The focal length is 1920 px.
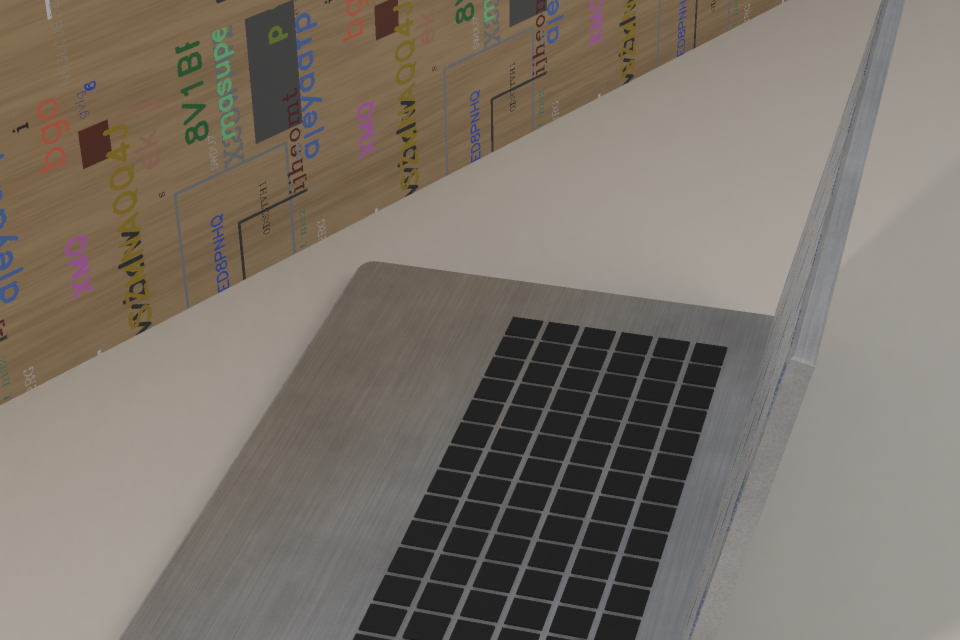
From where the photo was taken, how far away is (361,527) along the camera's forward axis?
84.6cm

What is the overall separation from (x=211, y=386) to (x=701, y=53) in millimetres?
473

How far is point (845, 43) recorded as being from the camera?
1.286 metres

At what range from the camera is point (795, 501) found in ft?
2.875

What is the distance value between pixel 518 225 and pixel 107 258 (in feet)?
0.801

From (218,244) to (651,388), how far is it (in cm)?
25.0

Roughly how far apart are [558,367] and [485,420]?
5.7 cm

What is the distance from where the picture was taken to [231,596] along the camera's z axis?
0.809 meters

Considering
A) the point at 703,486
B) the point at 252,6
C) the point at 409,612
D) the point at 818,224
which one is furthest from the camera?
the point at 252,6

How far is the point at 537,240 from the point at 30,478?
1.058ft

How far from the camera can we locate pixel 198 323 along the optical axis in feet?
3.311

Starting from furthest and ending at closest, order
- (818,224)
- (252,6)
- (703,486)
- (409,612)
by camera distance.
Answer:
(252,6) > (703,486) > (409,612) > (818,224)

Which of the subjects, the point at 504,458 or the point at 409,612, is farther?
the point at 504,458

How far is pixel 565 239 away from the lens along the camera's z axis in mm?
1076

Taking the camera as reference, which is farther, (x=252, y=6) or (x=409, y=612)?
(x=252, y=6)

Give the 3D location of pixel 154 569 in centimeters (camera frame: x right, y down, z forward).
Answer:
(-14.3, 10.9, 84.3)

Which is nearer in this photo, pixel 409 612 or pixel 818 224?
pixel 818 224

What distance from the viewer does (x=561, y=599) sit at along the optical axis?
2.635ft

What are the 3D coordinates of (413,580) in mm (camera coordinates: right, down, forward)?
(-28, 110, 815)

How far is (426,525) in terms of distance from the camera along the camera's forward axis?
845 millimetres

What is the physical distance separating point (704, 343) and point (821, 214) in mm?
238

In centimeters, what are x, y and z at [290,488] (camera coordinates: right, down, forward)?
(-8.6, 7.6, 87.1)

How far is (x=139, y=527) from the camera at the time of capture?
34.17 inches
